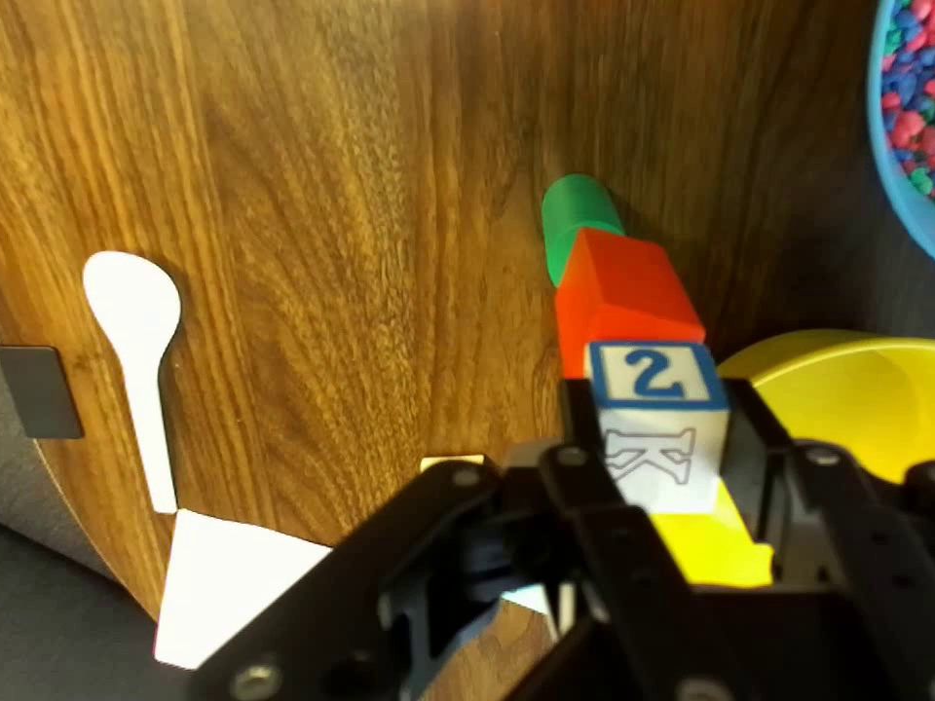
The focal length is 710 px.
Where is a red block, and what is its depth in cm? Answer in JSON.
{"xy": [623, 303], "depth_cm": 18.6}
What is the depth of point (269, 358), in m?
0.32
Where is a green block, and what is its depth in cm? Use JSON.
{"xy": [577, 207], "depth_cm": 25.9}
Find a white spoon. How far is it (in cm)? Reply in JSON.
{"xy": [130, 288], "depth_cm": 29.7}
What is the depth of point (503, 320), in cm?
31.7
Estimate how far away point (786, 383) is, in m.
0.33
